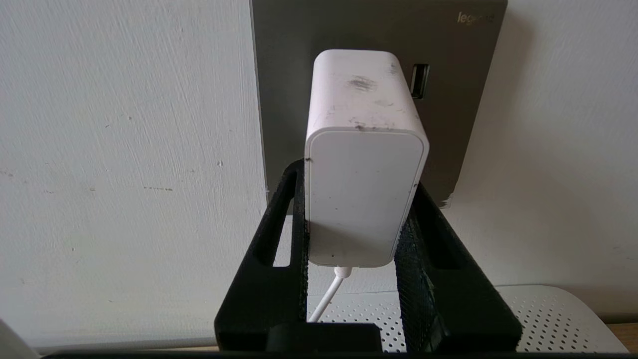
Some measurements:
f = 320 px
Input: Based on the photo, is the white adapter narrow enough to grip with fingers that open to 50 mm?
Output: Yep
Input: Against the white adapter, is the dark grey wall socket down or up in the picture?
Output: up
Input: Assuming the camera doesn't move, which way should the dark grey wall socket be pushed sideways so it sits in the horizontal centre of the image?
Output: left
